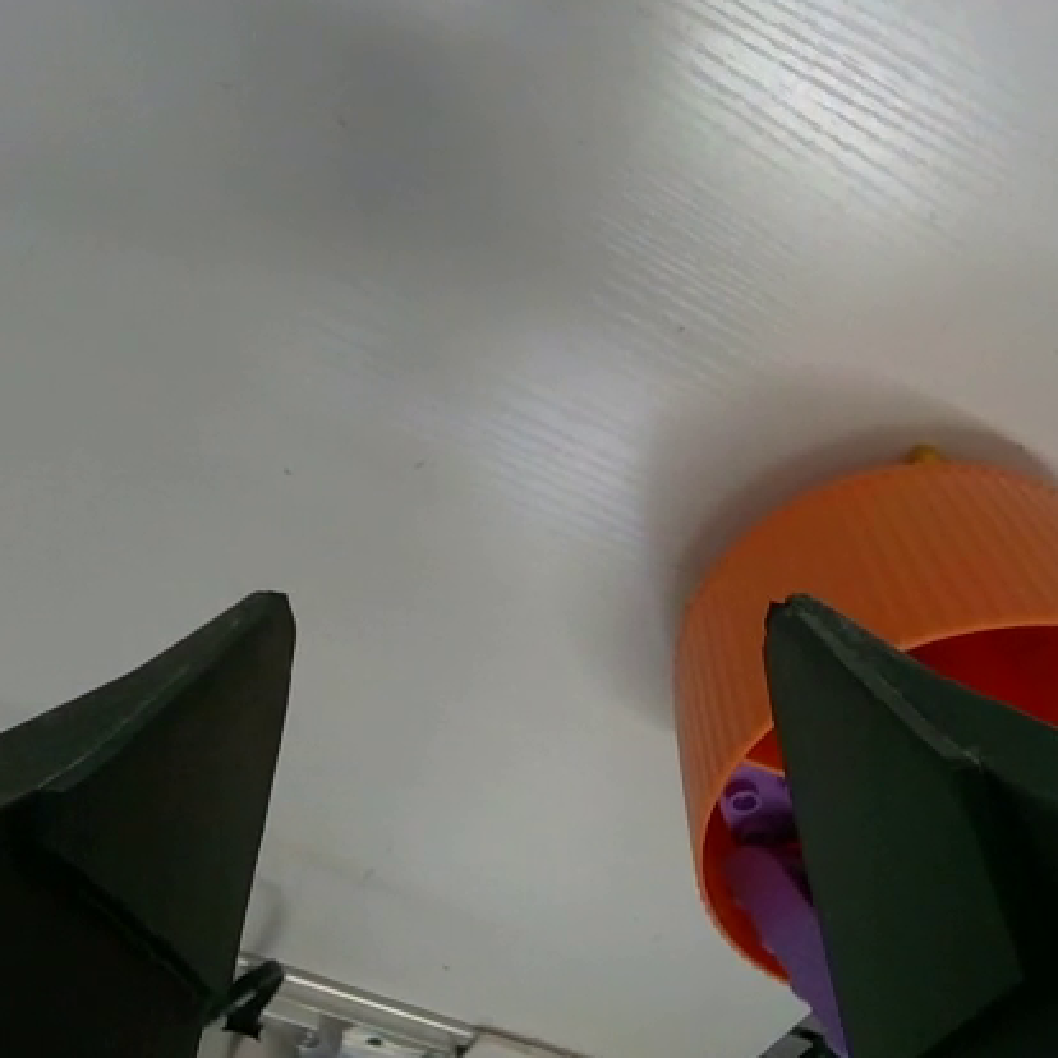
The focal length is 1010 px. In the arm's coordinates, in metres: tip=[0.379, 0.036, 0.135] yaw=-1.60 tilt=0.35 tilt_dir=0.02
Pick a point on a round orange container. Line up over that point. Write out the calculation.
Round orange container: at (967, 563)
Spot straight below the gripper: (538, 281)
Gap right in the picture ~ 0.104 m
Gap up in the picture ~ -0.046 m
Picture right, in the arm's axes = (cos(yaw), sin(yaw)) = (cos(-1.60), sin(-1.60)) = (-0.029, -1.000)
Picture up, in the arm's axes = (-sin(yaw), cos(yaw)) = (1.000, -0.029)
Move = gap right * picture right + gap up * picture up = 0.104 * (-0.029, -1.000) + (-0.046) * (1.000, -0.029) = (-0.049, -0.103) m
Goal = tip + move = (0.379, 0.036) + (-0.049, -0.103) = (0.330, -0.067) m
Length of the move = sqrt((-0.049)**2 + (-0.103)**2) = 0.114 m
Lined up before moving (within 0.02 m)? 0.114 >= 0.02, so no
